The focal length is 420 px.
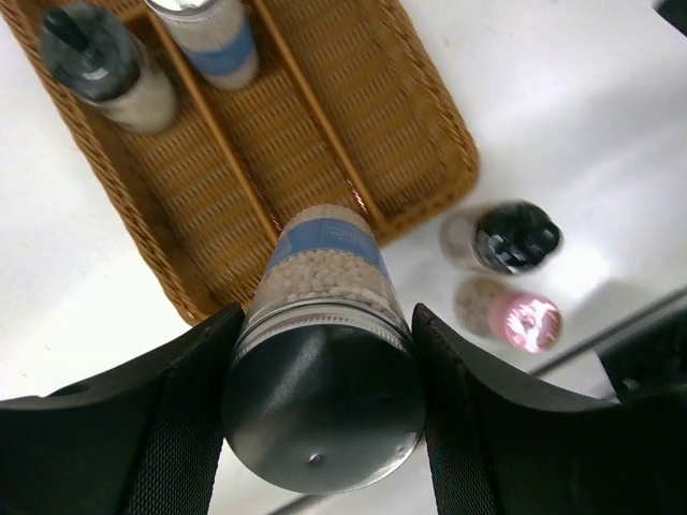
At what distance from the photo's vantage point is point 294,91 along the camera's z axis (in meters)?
0.406

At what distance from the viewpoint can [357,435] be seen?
0.109 metres

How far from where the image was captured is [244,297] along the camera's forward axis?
1.348ft

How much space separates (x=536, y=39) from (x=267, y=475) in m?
0.474

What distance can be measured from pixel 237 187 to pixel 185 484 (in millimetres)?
343

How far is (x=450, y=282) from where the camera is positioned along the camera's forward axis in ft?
1.413

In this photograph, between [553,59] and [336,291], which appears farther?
[553,59]

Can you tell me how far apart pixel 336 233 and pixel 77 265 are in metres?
0.345

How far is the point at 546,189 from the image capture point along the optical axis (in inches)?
17.01

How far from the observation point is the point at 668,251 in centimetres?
44.2

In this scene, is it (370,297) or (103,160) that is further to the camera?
(103,160)

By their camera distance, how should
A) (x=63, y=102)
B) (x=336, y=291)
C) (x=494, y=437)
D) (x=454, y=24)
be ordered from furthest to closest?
(x=454, y=24) > (x=63, y=102) > (x=336, y=291) > (x=494, y=437)

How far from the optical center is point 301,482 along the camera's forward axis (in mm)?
114

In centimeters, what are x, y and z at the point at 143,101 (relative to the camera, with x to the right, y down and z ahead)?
(-16.1, -12.9, 33.6)

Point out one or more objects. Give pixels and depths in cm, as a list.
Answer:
- wicker tray (429,129): 39.9 cm
- condiment bottle (323,269): 13.7 cm

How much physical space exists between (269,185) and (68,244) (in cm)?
20.6

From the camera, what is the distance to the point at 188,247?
1.332ft

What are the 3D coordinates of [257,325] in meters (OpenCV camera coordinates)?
(-0.023, 0.017, 0.114)
